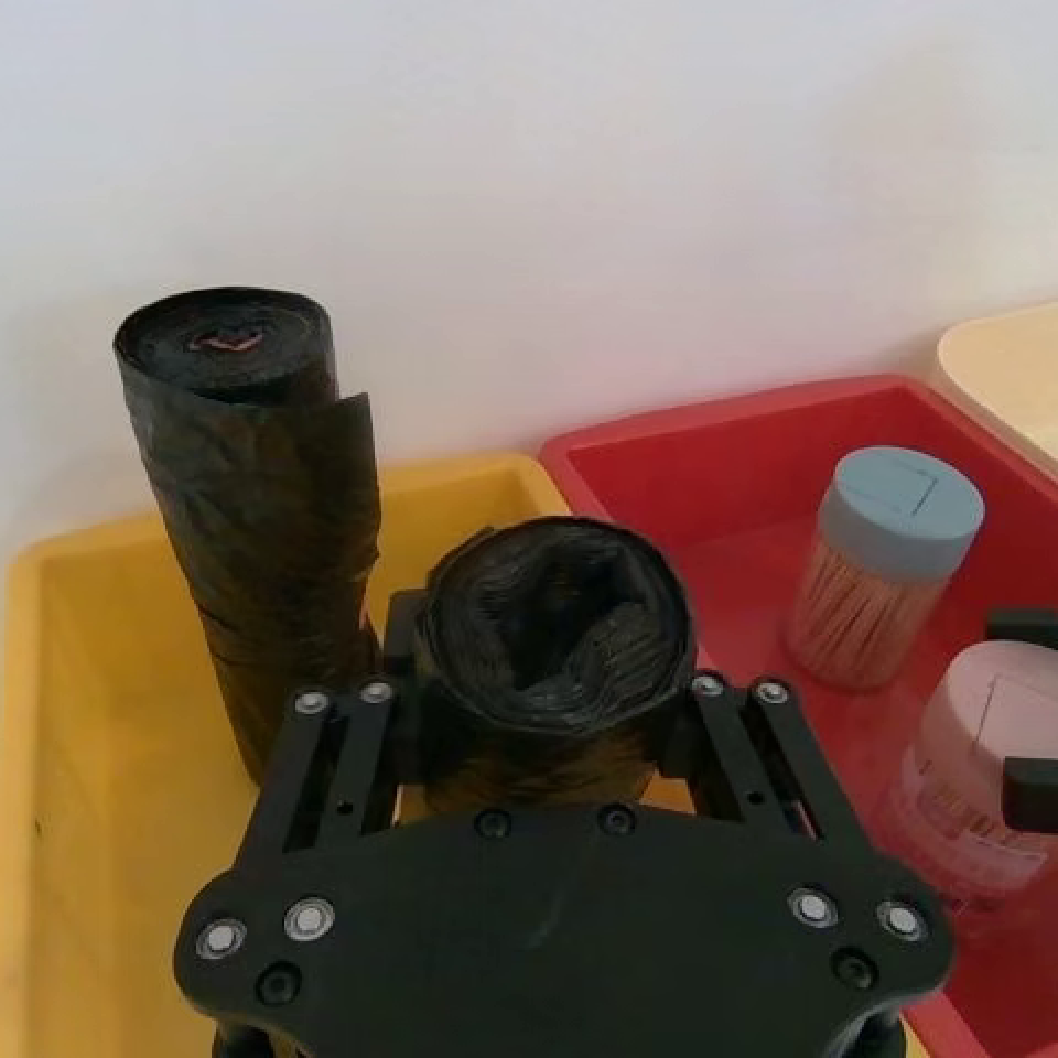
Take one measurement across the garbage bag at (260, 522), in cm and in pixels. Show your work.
Physical span ~ 5.2 cm
Opposite edges: (175, 551), (376, 484)
Span in pixels = sqrt((376 - 175)**2 + (551 - 484)**2) = 212 px
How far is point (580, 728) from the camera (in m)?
0.139
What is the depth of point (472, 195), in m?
0.268
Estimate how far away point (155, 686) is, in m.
0.297
